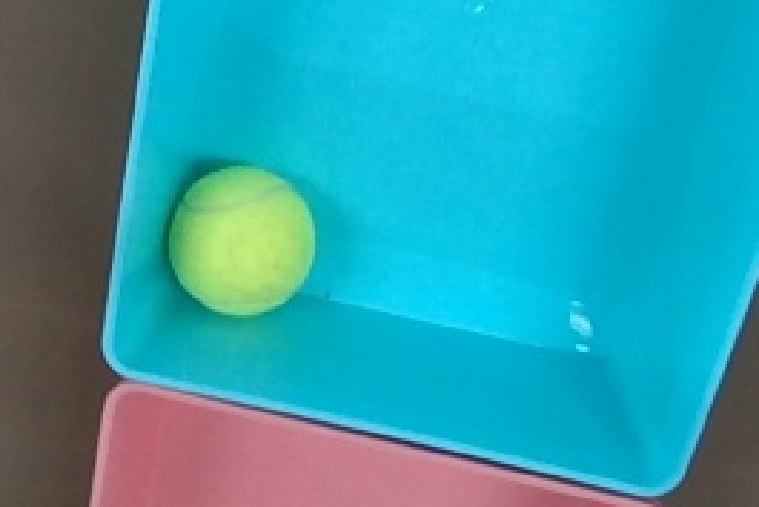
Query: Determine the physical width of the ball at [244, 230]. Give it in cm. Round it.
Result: 6 centimeters, roughly.
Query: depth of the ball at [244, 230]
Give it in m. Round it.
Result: 0.48 meters, roughly.
